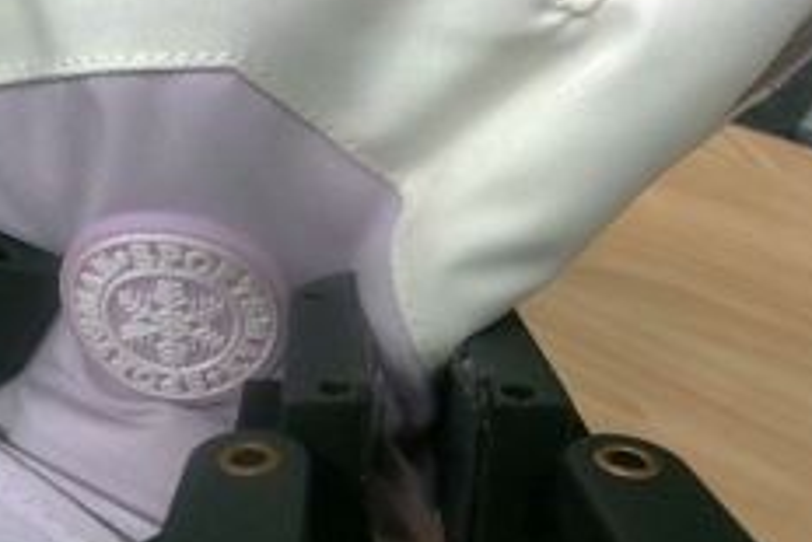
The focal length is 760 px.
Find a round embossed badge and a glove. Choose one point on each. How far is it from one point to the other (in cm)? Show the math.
Round embossed badge: pixel (173, 298), depth ~ 9.1 cm
Glove: pixel (243, 89), depth ~ 8.0 cm
Difference in the image plane ~ 2.4 cm
Depth difference = 9.1 - 8.0 = 1.1 cm
Distance = sqrt(difference in the image plane**2 + depth difference**2) = sqrt(2.4**2 + 1.1**2) = 2.6 cm
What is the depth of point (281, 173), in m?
0.085
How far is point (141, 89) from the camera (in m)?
0.081
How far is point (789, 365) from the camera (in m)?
0.301
